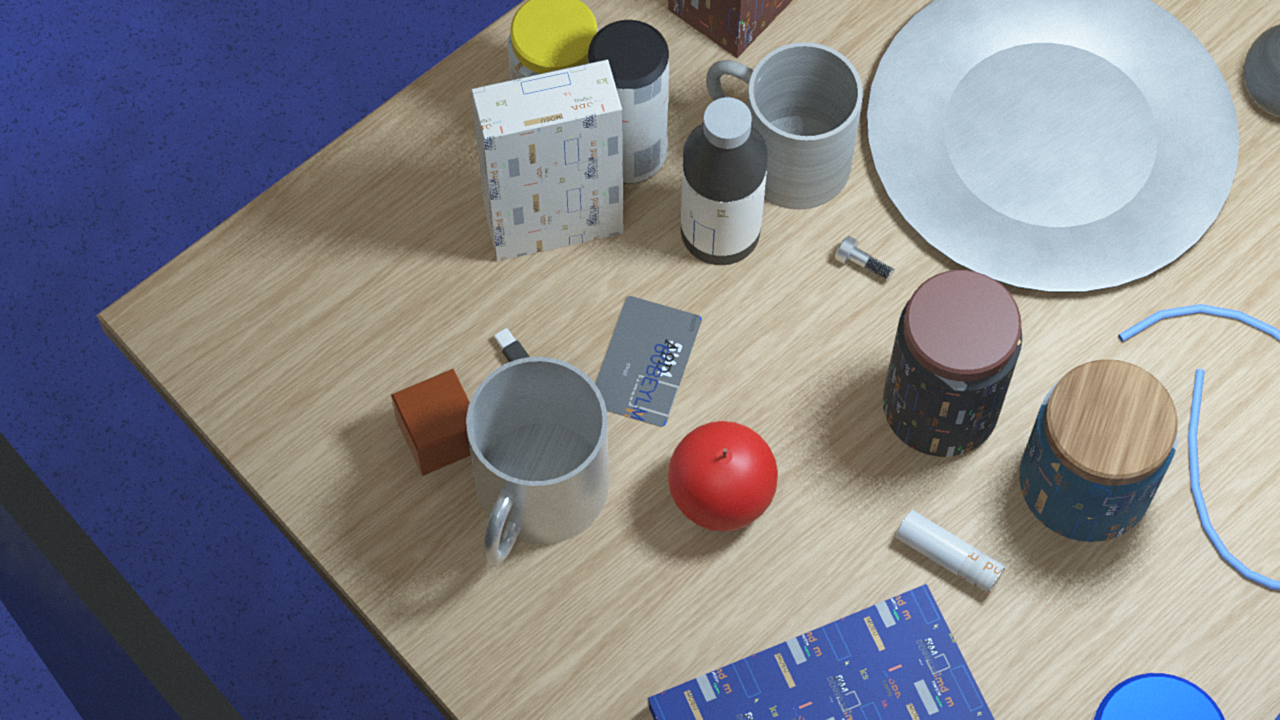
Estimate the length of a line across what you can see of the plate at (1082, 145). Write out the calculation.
Actual span ≈ 25.5 cm
Edge pixels: (870, 145), (1238, 145)
Apparent span = 1238 - 870 = 368 px
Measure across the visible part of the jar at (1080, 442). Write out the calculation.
Actual span ≈ 8.5 cm
Edge pixels: (1035, 422), (1162, 478)
Apparent span = √((1162 - 1035)² + (478 - 422)²) = 139 px
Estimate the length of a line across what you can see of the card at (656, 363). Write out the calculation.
Actual span ≈ 5.3 cm
Edge pixels: (608, 347), (683, 373)
Apparent span = √((683 - 608)² + (373 - 347)²) = 79 px
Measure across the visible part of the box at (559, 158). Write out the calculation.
Actual span ≈ 9.2 cm
Edge pixels: (481, 175), (621, 145)
Apparent span = √((621 - 481)² + (175 - 145)²) = 143 px
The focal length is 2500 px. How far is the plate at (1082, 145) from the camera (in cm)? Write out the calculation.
Distance from the camera = focal length · actual span / apparent span = 2500 · 25.5 / 368 = 173.2 cm
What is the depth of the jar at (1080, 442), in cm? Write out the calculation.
Distance from the camera = focal length · actual span / apparent span = 2500 · 8.5 / 139 = 152.9 cm
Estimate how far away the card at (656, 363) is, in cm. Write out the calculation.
Distance from the camera = focal length · actual span / apparent span = 2500 · 5.3 / 79 = 167.7 cm
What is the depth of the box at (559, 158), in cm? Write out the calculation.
Distance from the camera = focal length · actual span / apparent span = 2500 · 9.2 / 143 = 160.8 cm
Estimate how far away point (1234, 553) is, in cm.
162.1
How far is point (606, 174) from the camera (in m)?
1.64
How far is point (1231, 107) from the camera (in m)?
1.75
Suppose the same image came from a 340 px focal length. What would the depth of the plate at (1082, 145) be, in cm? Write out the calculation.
Distance from the camera = focal length · actual span / apparent span = 340 · 25.5 / 368 = 23.6 cm
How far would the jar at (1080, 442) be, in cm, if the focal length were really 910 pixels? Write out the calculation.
Distance from the camera = focal length · actual span / apparent span = 910 · 8.5 / 139 = 55.6 cm
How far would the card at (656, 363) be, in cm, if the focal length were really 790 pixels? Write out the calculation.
Distance from the camera = focal length · actual span / apparent span = 790 · 5.3 / 79 = 53.0 cm
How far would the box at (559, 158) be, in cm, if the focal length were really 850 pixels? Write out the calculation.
Distance from the camera = focal length · actual span / apparent span = 850 · 9.2 / 143 = 54.7 cm
